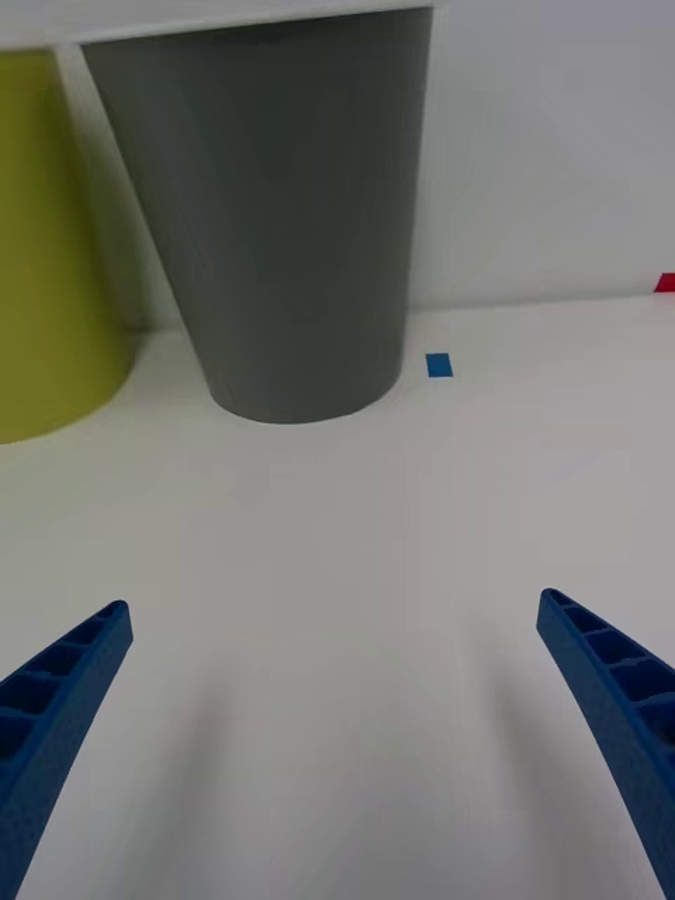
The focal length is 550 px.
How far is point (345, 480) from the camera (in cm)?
33.9
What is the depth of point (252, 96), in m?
0.25
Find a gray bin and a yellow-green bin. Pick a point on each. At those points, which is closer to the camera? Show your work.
Gray bin: at (280, 201), depth ≈ 28.7 cm
Yellow-green bin: at (62, 342), depth ≈ 38.3 cm
Comparison: 28.7 < 38.3
Closer to the camera: gray bin
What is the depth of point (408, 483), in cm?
33.2
